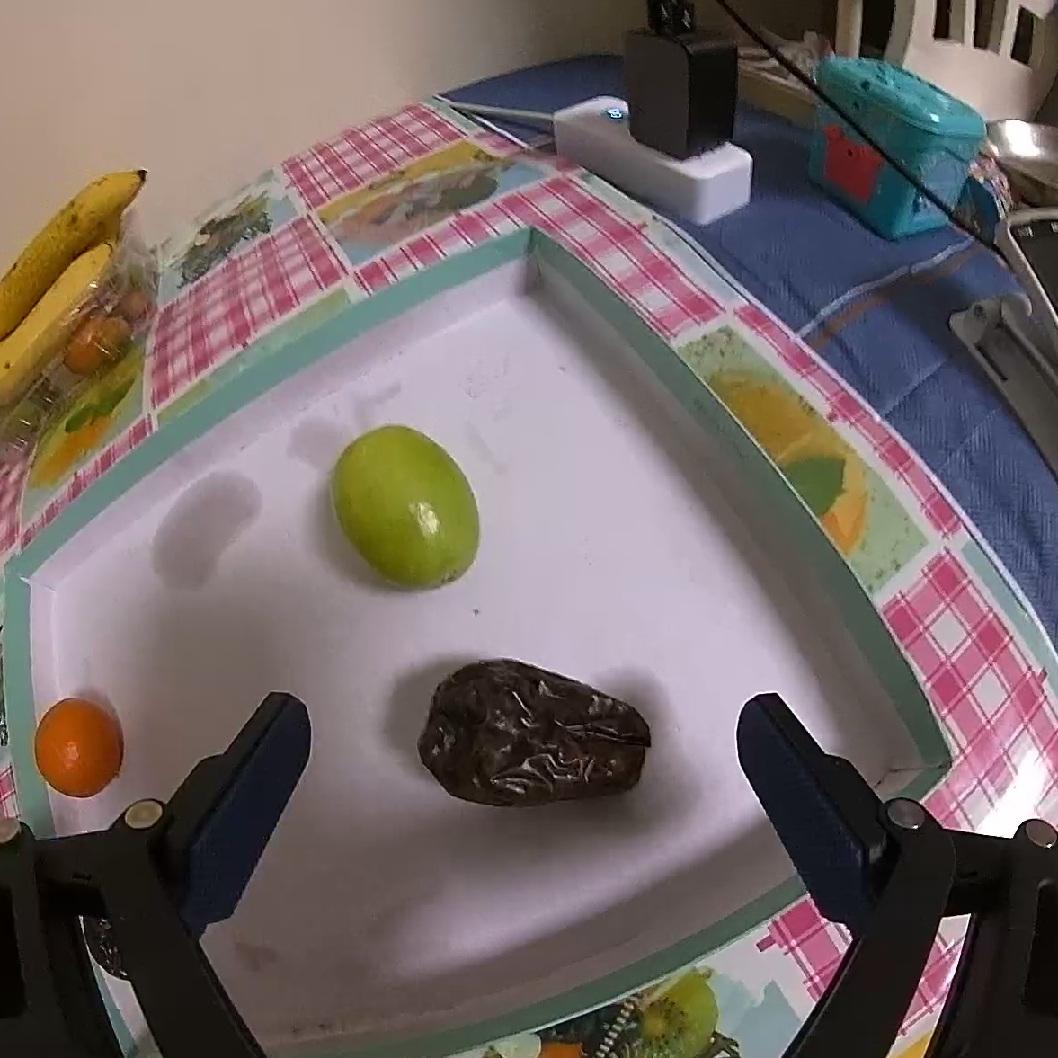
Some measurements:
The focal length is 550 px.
(1) To back away from the teal box at (913,206), should the gripper move toward the right or left side of the image?
Solution: Left
(2) Is it wrong to say that the green fruit at (404,506) sits right of the charger from the camera's point of view?
Solution: Yes
(3) If I tell someone to run a cable straight from the camera to one object, which needs more cable, the charger or the dark wrinkled fruit at (537,744)?
Solution: The charger
(4) If someone pokes the right side of the green fruit at (404,506) from the camera's perspective, does it slide farther or closer with respect to the charger?
Solution: Farther
